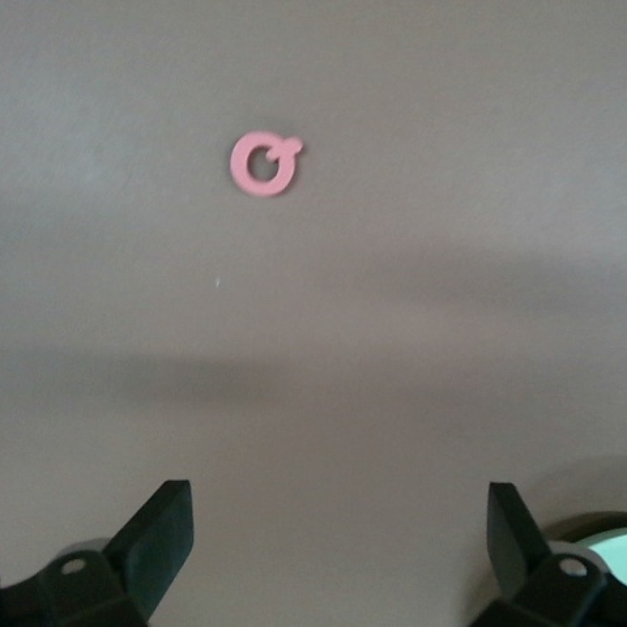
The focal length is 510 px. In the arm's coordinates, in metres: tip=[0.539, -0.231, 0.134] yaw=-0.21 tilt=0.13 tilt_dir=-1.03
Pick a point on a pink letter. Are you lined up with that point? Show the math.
Pink letter: pixel (284, 150)
Where the gripper would land: (332, 380)
Error right in the image ≈ -0.022 m
Error up in the image ≈ 0.130 m
Image right, in the arm's axes = (cos(yaw), sin(yaw)) = (cos(-0.21), sin(-0.21)) = (0.978, -0.208)
Image up, in the arm's axes = (-sin(yaw), cos(yaw)) = (0.208, 0.978)
Move = error right × image right + error up × image up = -0.022 × (0.978, -0.208) + 0.130 × (0.208, 0.978) = (0.006, 0.132) m
New position = tip + move = (0.539, -0.231) + (0.006, 0.132) = (0.545, -0.099) m
Distance to move = √(0.006² + 0.132²) = 0.132 m
Lined up (within 0.02 m)? 0.132 ≥ 0.02, so no
